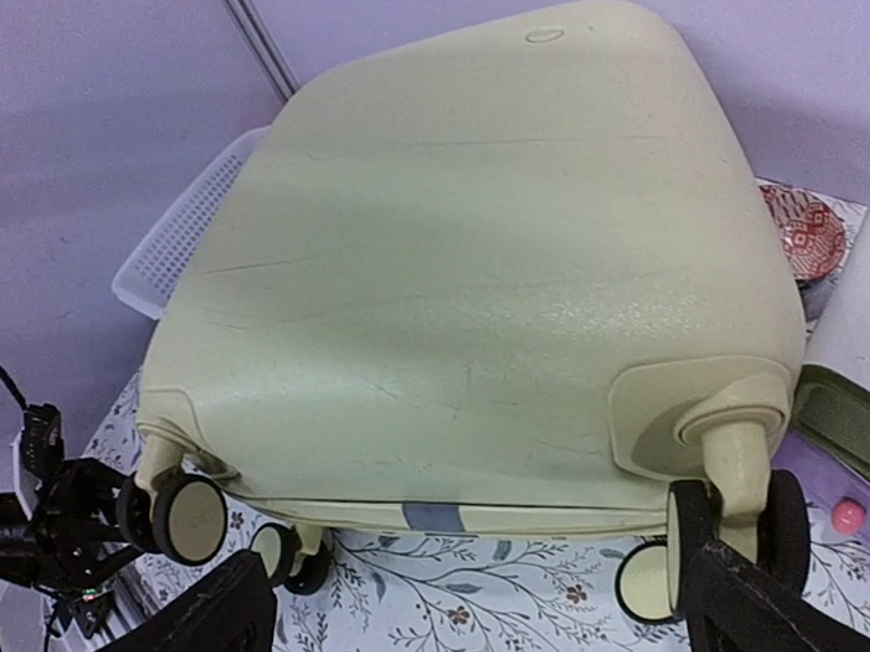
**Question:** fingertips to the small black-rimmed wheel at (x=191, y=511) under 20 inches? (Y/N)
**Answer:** Y.

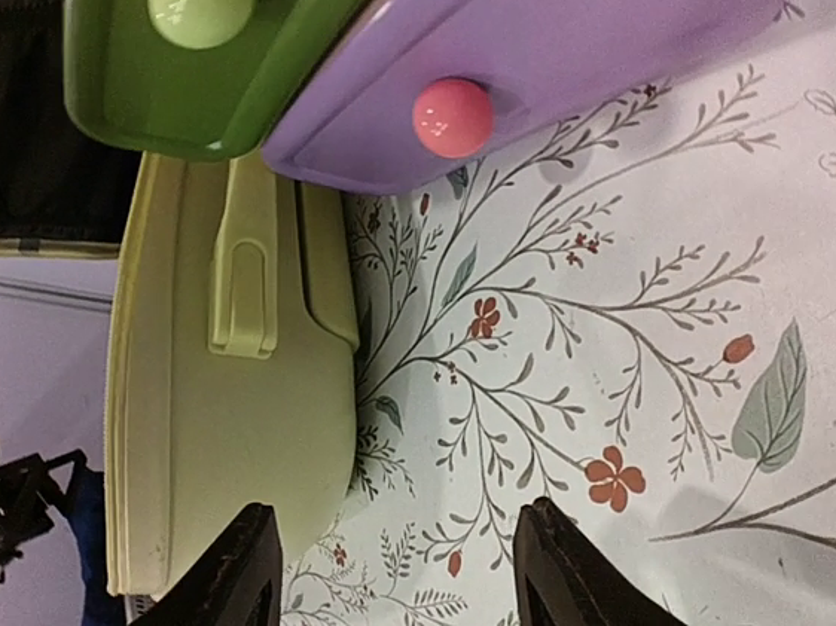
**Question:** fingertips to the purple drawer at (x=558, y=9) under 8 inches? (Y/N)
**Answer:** Y.

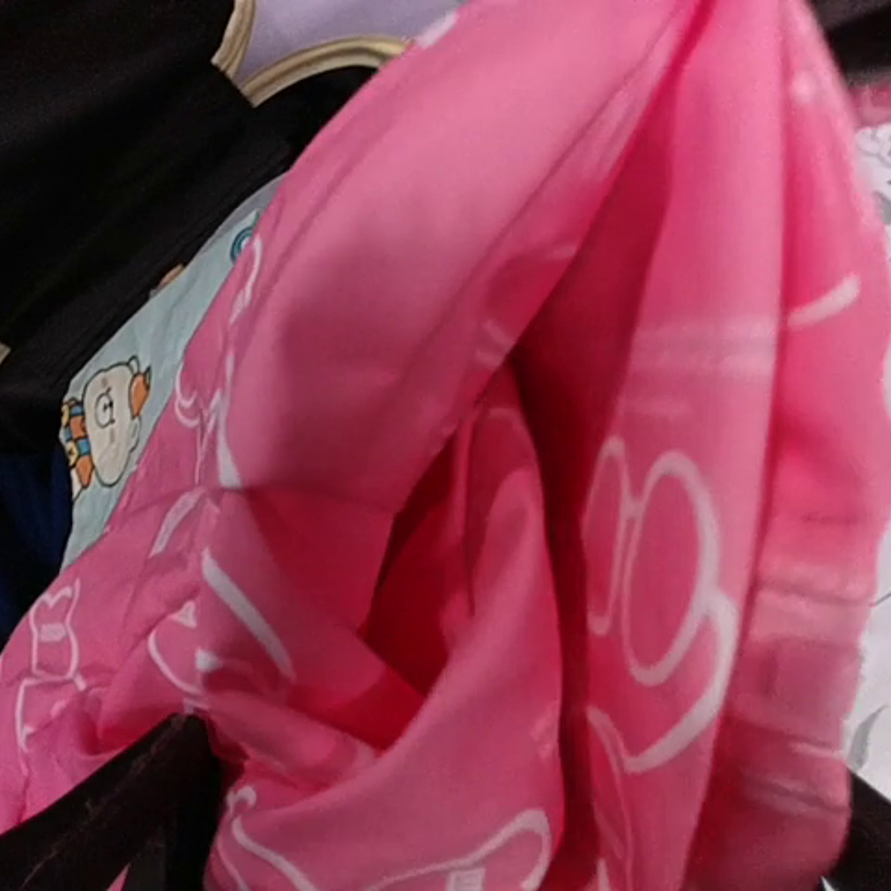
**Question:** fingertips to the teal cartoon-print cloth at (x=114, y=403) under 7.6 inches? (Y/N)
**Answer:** N.

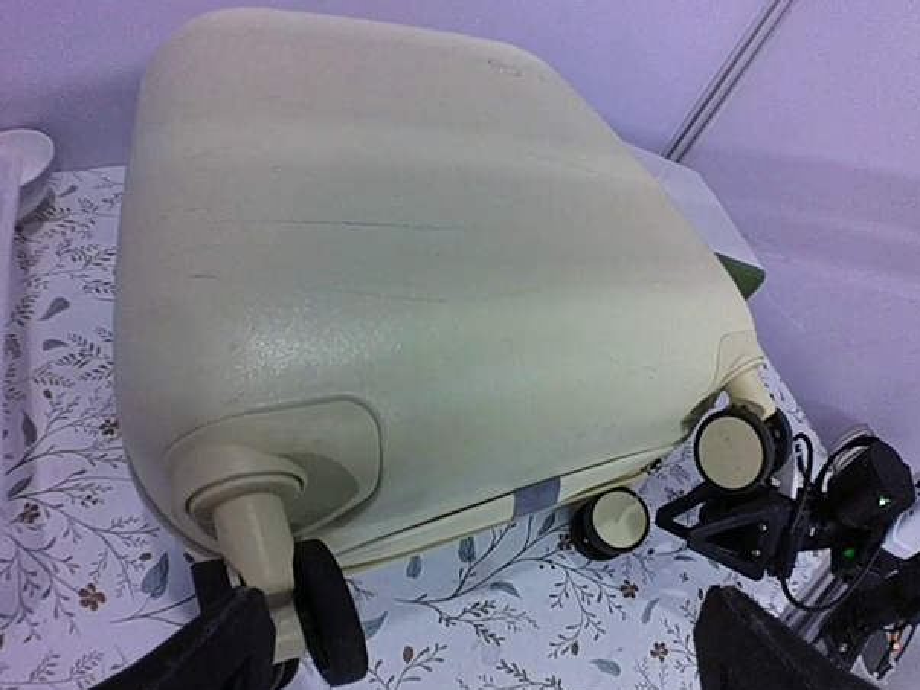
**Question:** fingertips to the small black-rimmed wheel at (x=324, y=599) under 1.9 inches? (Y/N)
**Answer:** N.

